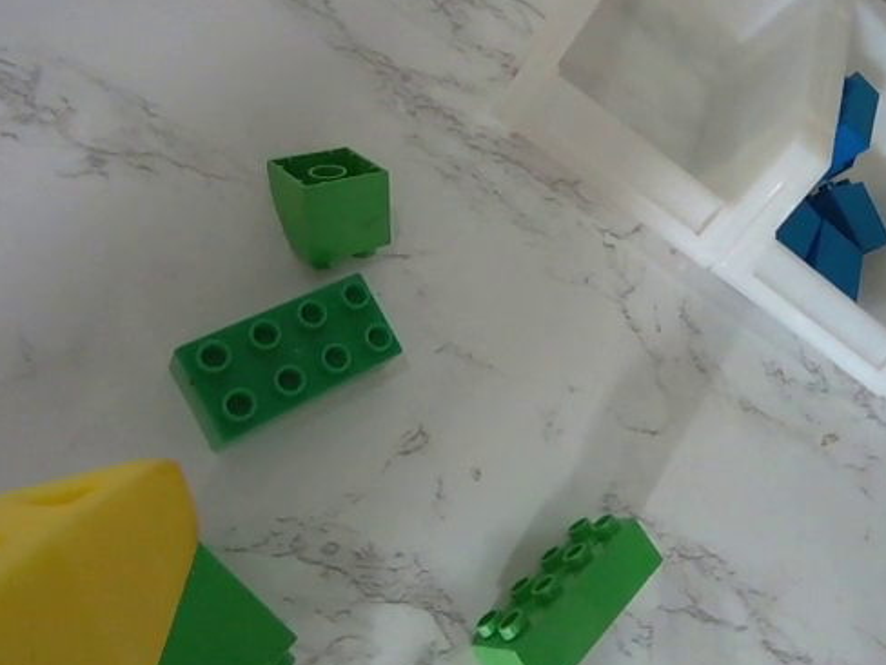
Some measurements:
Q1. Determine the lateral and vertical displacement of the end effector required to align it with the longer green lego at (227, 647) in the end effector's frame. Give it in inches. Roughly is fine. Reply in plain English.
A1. The offset is 3 in left and 4 in down.

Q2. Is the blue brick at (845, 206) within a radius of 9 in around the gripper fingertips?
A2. No.

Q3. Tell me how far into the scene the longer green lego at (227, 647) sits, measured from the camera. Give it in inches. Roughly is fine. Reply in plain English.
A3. I'd say 7 in.

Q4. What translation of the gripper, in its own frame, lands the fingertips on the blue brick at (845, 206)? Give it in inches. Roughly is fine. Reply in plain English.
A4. The hand-frame displacement from the fingertips to the blue brick at (845, 206) is 6 in right, 3 in down and 11 in forward.

